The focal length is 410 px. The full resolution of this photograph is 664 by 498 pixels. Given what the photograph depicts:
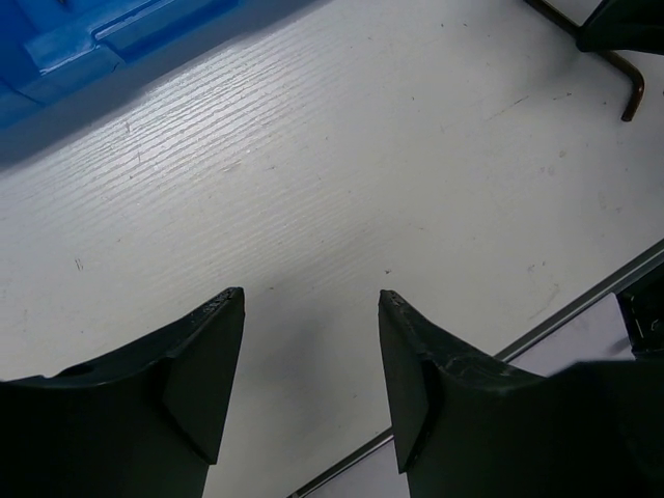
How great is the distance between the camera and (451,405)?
61 mm

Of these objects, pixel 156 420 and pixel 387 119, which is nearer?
pixel 156 420

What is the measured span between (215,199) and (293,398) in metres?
0.139

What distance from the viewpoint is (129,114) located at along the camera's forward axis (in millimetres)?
227

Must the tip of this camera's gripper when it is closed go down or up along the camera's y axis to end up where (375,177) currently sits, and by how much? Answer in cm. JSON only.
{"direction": "up", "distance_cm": 6.5}

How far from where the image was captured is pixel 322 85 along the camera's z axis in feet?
0.818

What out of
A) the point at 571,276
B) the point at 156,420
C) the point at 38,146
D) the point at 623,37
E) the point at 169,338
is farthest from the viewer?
the point at 571,276

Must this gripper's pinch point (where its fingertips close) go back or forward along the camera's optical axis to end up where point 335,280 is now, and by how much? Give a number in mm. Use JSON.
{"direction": "forward", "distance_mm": 117}

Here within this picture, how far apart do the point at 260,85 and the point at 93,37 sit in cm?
9.2

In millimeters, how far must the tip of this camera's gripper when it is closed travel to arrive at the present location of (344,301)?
123

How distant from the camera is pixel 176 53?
229 millimetres

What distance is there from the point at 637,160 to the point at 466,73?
0.160 metres

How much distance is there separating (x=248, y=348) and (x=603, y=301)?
274mm

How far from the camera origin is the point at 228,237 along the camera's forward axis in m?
0.248

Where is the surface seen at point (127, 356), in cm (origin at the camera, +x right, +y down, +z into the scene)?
(-4.1, 2.2, 8.5)

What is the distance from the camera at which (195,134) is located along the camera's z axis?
0.236 m

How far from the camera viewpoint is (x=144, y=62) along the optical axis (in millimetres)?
226

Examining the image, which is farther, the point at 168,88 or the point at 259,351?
the point at 259,351

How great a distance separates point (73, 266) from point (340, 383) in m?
0.181

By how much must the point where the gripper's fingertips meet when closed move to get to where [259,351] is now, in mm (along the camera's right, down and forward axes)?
(-36, 46, 112)

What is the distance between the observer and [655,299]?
1.048ft

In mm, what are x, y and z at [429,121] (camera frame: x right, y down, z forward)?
(69, -86, 268)

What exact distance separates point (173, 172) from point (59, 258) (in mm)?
80

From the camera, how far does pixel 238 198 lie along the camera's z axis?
0.808 feet

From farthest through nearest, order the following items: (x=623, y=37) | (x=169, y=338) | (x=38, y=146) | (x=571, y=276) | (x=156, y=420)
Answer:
(x=571, y=276) → (x=623, y=37) → (x=38, y=146) → (x=169, y=338) → (x=156, y=420)

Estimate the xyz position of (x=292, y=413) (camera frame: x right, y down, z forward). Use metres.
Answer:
(-0.021, 0.107, 0.271)
